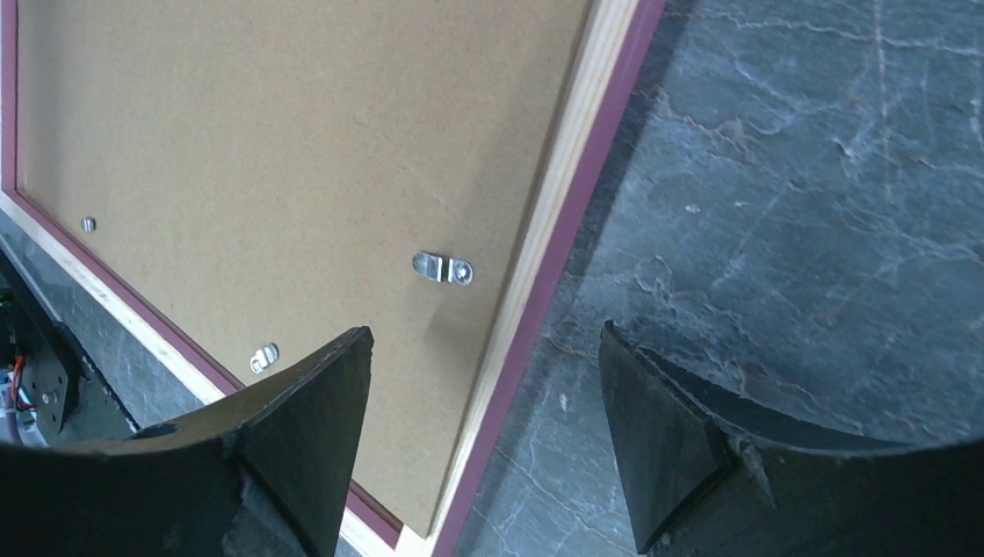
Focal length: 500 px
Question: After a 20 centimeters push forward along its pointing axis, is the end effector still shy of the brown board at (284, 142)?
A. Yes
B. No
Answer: B

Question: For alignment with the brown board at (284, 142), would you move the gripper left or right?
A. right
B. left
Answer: B

